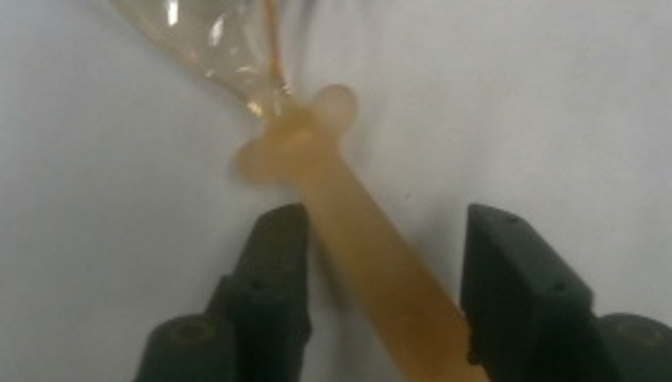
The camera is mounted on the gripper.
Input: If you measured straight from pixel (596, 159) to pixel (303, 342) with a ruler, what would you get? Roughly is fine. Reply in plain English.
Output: I get 79 millimetres.
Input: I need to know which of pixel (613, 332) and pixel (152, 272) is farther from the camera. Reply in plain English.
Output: pixel (152, 272)
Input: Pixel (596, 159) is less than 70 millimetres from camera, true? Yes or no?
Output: No.
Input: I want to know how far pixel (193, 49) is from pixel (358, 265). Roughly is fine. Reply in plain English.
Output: That's roughly 53 millimetres.
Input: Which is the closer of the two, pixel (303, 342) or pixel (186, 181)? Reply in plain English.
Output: pixel (303, 342)
